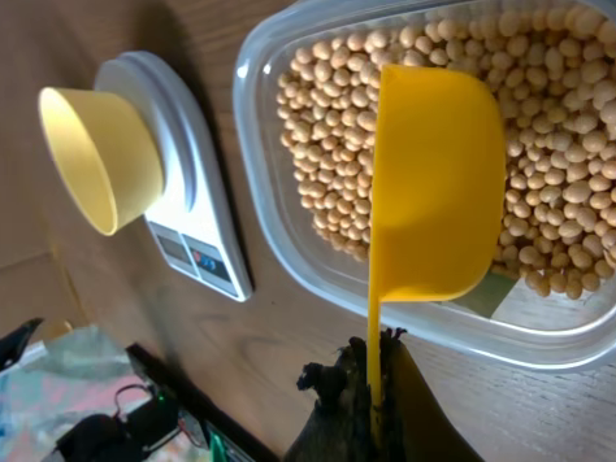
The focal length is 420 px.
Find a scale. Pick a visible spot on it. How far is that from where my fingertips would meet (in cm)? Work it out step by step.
Where the fingertips would meet: at (360, 380), depth ~ 9.5 cm
Scale: at (187, 216), depth ~ 37.2 cm
Ahead = object depth - fingertip depth = 37.2 - 9.5 = 27.7 cm
Right of the fingertips ~ -15.3 cm
Down from the fingertips ~ -4.4 cm
Total distance = sqrt(ahead**2 + right**2 + down**2) = sqrt(27.7**2 + (-15.3)**2 + (-4.4)**2) = 31.9 cm
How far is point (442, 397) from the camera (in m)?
0.275
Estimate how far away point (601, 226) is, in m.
0.135
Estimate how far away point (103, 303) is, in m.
0.861
